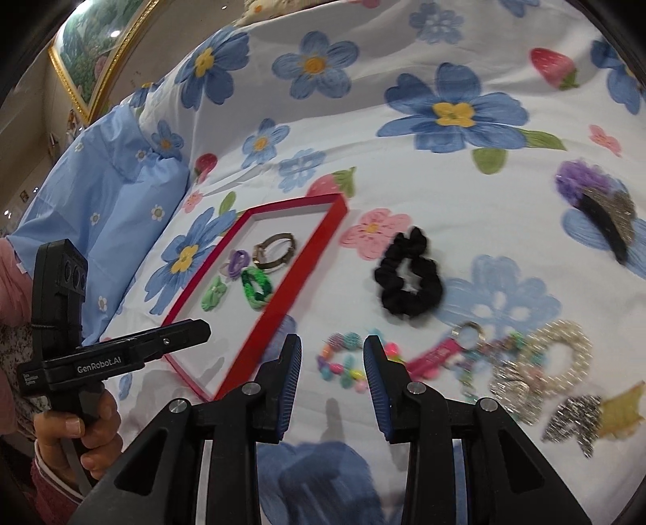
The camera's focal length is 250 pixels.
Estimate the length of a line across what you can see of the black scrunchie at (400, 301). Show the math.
True size ≈ 5.1 cm
Edges: (378, 284), (436, 265)
Apparent size = sqrt((436 - 378)^2 + (284 - 265)^2) = 61 px
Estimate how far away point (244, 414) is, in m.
0.065
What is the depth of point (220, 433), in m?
0.056
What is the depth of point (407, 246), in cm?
20.8
